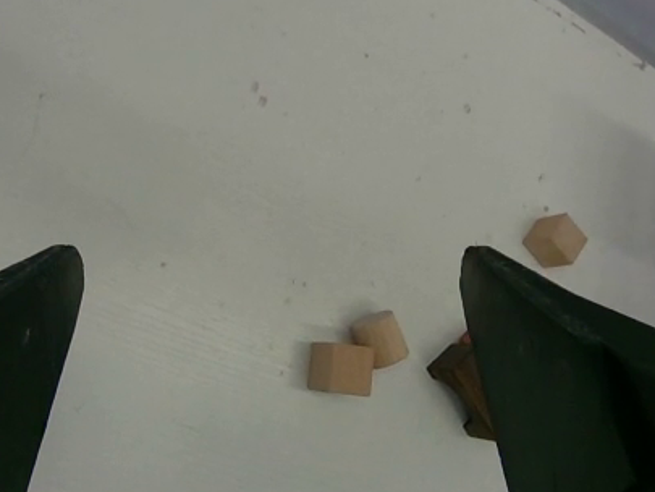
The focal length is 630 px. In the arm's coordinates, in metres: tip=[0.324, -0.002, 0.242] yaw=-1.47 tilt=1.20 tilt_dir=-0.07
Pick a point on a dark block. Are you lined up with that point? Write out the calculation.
Dark block: pixel (463, 382)
Spot straight below the gripper: (110, 350)
Error right in the image ≈ 0.228 m
Error up in the image ≈ -0.018 m
Image right, in the arm's axes = (cos(yaw), sin(yaw)) = (cos(-1.47), sin(-1.47)) = (0.101, -0.995)
Image up, in the arm's axes = (-sin(yaw), cos(yaw)) = (0.995, 0.101)
Move = error right × image right + error up × image up = 0.228 × (0.101, -0.995) + (-0.018) × (0.995, 0.101) = (0.005, -0.229) m
Target = tip + move = (0.324, -0.002) + (0.005, -0.229) = (0.329, -0.231) m
Distance to move = √(0.005² + (-0.229)²) = 0.229 m
Lined up (within 0.02 m)? 0.229 ≥ 0.02, so no
